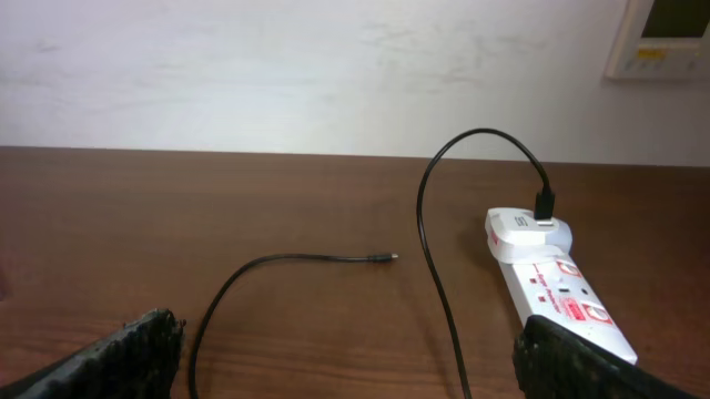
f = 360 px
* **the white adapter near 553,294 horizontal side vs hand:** Right
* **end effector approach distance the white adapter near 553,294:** 17.0 centimeters
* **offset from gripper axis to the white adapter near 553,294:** 16.9 centimeters right, 12.8 centimeters down
